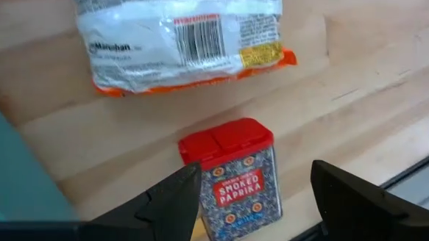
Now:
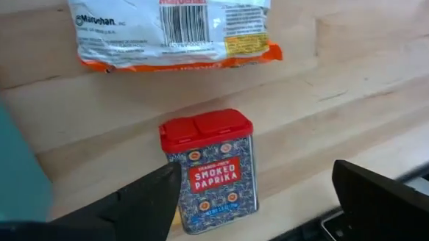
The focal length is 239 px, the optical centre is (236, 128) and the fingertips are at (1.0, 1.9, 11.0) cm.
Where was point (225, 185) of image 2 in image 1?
[249, 196]
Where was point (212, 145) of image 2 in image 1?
[234, 160]
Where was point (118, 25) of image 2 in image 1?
[134, 50]
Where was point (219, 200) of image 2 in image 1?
[244, 211]
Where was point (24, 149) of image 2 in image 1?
[45, 178]
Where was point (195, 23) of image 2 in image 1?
[210, 39]
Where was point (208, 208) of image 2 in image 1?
[234, 220]
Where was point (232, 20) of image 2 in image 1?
[247, 31]
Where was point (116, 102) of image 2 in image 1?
[133, 123]
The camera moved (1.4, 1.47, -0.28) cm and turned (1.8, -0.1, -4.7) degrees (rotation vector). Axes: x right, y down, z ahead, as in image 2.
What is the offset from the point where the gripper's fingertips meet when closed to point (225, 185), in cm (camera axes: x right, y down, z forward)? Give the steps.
Match in image 1: (249, 196)
Lens distortion: small
Without the rotation = (249, 196) rotated by (-1.8, 0.1, 4.7) degrees = (244, 205)
Parallax in y = 205 - 185 = 20 px
Pixels from centre = 205 - 128 = 77 px
Depth = (focal length * move down - pixels from centre * move ahead) / parallax = (239 * 1.47 - 77 * (-0.28)) / 20 = (351.33 - (-21.56)) / 20 = 372.89 / 20 = 18.6 cm
Right of the camera = (x - centre x) * depth / focal length = (225 - 236) * 18.6 / 239 = -0.9 cm
Down from the camera = (y - centre y) * depth / focal length = (185 - 128) * 18.6 / 239 = 4.4 cm
From the fingertips = (right, down, depth) - fingertips = (-0.9, 4.4, 18.6) - (1.0, 1.9, 11.0) = (-1.9, 2.5, 7.6) cm
Would closing now pinch that exact spot? no
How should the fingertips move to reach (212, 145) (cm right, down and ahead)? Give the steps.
Match in image 1: (234, 160)
Lens distortion: small
Without the rotation = (234, 160) rotated by (-1.8, 0.1, 4.7) degrees = (231, 167)
Parallax in y = 167 - 145 = 22 px
Pixels from centre = 167 - 128 = 39 px
Depth = (focal length * move down - pixels from centre * move ahead) / parallax = (239 * 1.47 - 39 * (-0.28)) / 22 = (351.33 - (-10.92)) / 22 = 362.25 / 22 = 16.5 cm
Right of the camera = (x - centre x) * depth / focal length = (212 - 236) * 16.5 / 239 = -1.7 cm
Down from the camera = (y - centre y) * depth / focal length = (145 - 128) * 16.5 / 239 = 1.2 cm
From the fingertips = (right, down, depth) - fingertips = (-1.7, 1.2, 16.5) - (1.0, 1.9, 11.0) = (-2.7, -0.7, 5.5) cm
Would closing now pinch that exact spot? no
